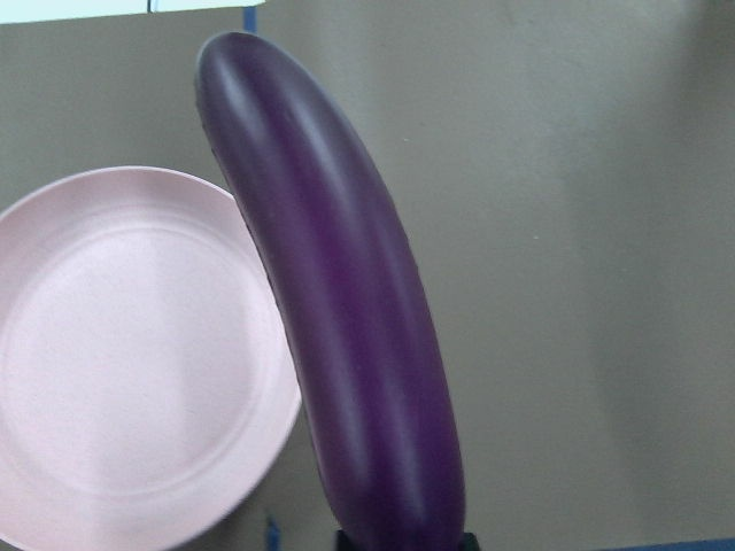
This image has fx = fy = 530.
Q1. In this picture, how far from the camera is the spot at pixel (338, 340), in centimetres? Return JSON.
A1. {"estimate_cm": 11.8}

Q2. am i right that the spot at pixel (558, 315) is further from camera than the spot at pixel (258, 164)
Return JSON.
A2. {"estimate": true}

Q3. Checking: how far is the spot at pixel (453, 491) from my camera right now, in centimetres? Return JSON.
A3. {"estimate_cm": 11.7}

